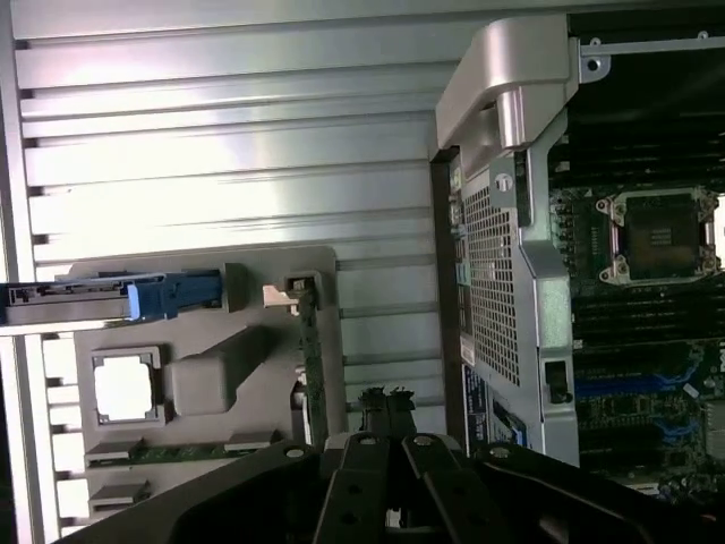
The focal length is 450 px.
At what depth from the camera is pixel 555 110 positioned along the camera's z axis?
20.4 centimetres

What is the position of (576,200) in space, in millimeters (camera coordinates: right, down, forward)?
(171, -62, 353)

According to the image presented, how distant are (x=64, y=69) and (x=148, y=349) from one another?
0.243 meters

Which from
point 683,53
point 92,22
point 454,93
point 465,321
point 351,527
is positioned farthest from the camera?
point 92,22

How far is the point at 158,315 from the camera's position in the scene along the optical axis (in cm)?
22.5

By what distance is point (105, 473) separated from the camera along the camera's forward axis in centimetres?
36.4

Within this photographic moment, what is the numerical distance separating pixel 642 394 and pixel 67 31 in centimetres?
55.9

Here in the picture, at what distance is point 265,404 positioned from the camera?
14.52 inches

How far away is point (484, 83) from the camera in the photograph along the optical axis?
0.210m

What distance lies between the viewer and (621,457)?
360 millimetres

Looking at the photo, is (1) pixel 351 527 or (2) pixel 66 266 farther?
(2) pixel 66 266

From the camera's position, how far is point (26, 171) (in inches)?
14.51

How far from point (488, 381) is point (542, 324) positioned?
0.313 feet

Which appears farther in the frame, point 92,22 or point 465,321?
point 92,22

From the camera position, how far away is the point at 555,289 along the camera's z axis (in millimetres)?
203

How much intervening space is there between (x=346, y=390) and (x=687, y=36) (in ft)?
1.028

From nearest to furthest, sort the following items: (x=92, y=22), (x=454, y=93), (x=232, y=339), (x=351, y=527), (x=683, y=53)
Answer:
(x=351, y=527)
(x=683, y=53)
(x=454, y=93)
(x=232, y=339)
(x=92, y=22)

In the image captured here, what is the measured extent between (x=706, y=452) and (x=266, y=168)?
42.9 cm

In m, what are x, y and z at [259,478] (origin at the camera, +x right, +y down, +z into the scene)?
(-0.021, 0.042, 0.092)

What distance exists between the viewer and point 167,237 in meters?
0.370

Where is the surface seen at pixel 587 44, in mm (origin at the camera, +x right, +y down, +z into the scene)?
(103, -106, 202)

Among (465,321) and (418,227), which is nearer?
(465,321)

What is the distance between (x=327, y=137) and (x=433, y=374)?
215mm
